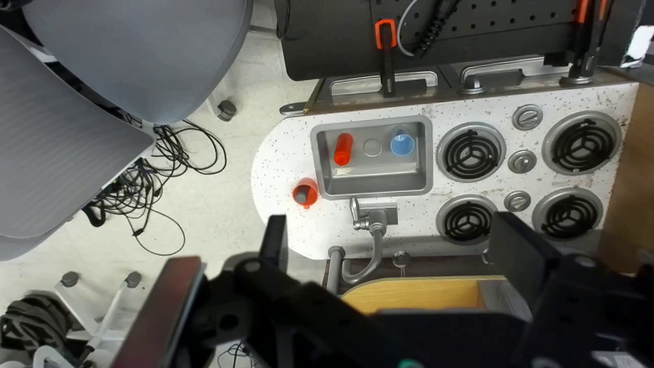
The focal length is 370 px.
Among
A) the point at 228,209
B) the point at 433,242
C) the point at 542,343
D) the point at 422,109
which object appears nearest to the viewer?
the point at 542,343

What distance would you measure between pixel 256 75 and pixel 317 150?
655mm

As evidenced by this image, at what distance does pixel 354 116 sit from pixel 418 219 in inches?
10.79

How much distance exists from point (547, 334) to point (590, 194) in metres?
0.828

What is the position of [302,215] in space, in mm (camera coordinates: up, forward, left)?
(-77, 915, 59)

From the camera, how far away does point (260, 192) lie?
0.898 m

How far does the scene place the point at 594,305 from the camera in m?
0.089

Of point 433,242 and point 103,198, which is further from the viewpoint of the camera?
point 103,198

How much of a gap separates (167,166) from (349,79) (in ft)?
3.436

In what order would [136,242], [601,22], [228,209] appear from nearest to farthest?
[601,22] < [228,209] < [136,242]

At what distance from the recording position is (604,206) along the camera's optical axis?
2.500 ft

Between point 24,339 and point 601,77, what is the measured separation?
109.65 inches

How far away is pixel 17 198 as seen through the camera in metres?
0.735

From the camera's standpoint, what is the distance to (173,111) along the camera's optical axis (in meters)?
0.950

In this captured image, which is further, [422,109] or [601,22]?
[422,109]

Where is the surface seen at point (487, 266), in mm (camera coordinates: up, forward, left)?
(-178, 810, -347)

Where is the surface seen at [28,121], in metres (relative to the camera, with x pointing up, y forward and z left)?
(0.134, 0.803, 0.637)

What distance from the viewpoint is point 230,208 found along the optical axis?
1667 millimetres

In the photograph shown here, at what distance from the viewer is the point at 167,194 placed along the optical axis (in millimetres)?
1681

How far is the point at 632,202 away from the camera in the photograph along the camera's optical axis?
2.257 ft

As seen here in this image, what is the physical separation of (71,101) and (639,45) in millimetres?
1117

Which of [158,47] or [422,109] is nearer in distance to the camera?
[422,109]

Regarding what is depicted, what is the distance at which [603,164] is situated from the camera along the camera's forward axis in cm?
71.3
